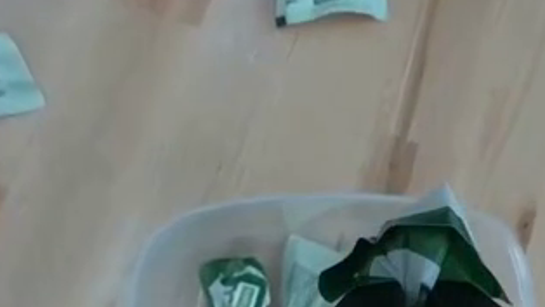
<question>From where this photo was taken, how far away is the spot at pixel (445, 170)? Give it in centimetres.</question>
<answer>25.5</answer>
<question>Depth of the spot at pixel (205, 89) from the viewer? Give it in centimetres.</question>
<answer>25.7</answer>
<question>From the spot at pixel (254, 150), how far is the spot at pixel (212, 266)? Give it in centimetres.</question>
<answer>5.4</answer>
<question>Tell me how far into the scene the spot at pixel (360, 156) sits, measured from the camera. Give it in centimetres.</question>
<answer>25.4</answer>
